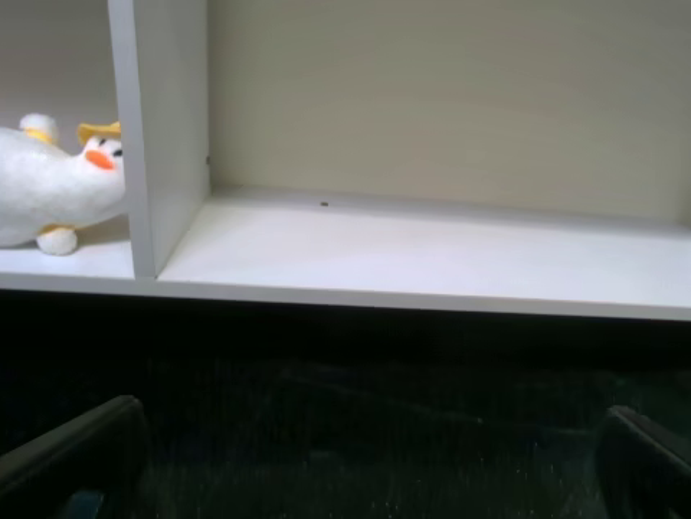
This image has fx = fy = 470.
Query: Where along the depth axis is the point at (89, 94), counting from the camera?
Result: 45 centimetres
Query: Tell me how far it is between the point at (220, 238) and the white goose plush at (20, 186).
Result: 13 centimetres
Query: The white goose plush at (20, 186) or the point at (137, 33), which one's closer?
Result: the point at (137, 33)
Query: Figure out whether the point at (529, 402) or the point at (419, 242) is nearer the camera.
Result: the point at (529, 402)
Query: Depth estimate for the point at (220, 238), please.
Result: 37 centimetres
